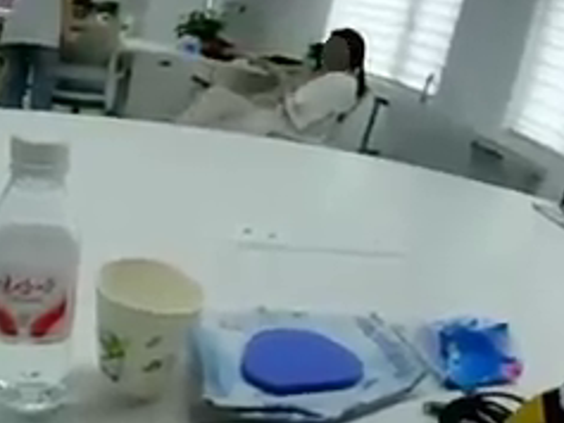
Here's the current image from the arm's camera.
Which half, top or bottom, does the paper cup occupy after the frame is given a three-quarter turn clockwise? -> bottom
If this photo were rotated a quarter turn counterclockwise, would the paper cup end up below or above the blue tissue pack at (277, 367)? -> below
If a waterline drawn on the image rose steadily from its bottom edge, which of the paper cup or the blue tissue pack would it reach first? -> the blue tissue pack
